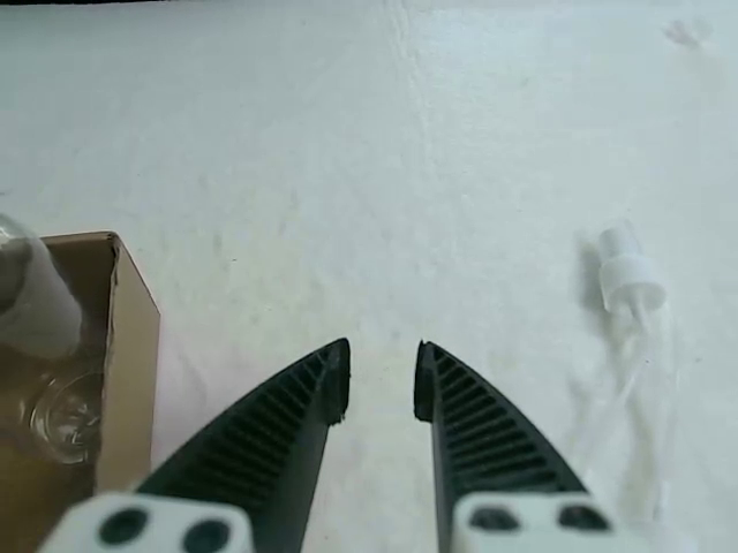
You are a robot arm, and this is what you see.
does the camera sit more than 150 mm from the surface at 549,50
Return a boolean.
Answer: true
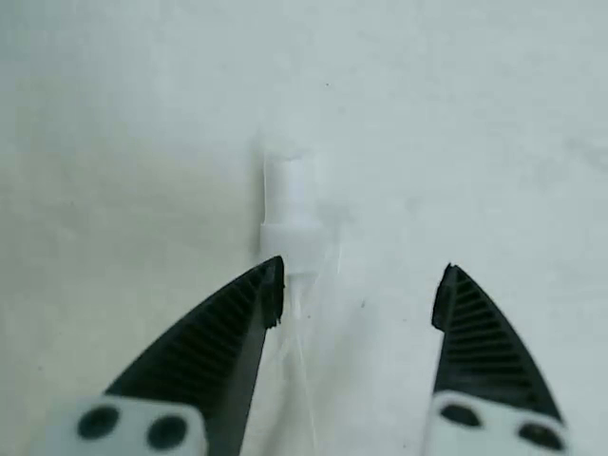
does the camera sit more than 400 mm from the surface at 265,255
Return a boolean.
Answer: false
